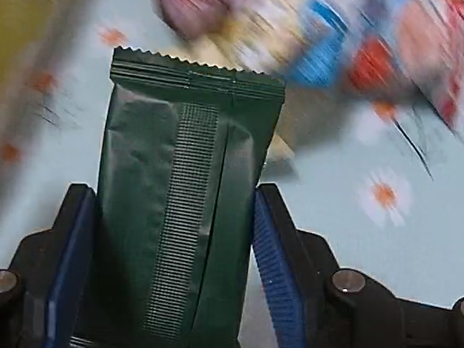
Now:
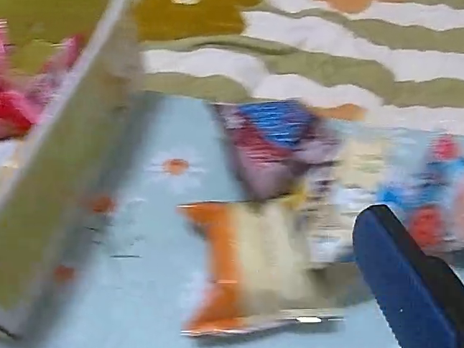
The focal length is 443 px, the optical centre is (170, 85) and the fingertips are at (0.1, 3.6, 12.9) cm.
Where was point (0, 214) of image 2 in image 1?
out of view
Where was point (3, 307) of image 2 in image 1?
out of view
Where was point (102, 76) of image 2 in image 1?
out of view
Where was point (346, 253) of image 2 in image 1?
[275, 63]
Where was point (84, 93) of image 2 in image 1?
out of view
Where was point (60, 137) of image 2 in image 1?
out of view
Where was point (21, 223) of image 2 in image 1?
out of view
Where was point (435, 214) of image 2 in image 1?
[381, 42]
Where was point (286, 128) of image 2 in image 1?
out of view
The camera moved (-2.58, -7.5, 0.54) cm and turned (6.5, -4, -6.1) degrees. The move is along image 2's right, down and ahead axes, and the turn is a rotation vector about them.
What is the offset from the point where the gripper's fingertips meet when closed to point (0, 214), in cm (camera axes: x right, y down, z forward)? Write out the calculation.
Same point in image 1: out of view, so can't triangulate
Depth by eye ~ 24.9 cm
Right of the camera ~ -10.4 cm
Down from the camera ~ 7.9 cm
From the fingertips = (right, down, depth) - fingertips = (-10.4, 7.9, 24.9) - (0.1, 3.6, 12.9) = (-10.5, 4.3, 12.0) cm
Between the fingers? no
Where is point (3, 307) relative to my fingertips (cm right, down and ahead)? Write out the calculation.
Same point in image 1: out of view, so can't triangulate
Depth by eye ~ 26.3 cm
Right of the camera ~ -11.6 cm
Down from the camera ~ 15.3 cm
From the fingertips = (right, down, depth) - fingertips = (-11.6, 15.3, 26.3) - (0.1, 3.6, 12.9) = (-11.7, 11.7, 13.4) cm
Between the fingers? no
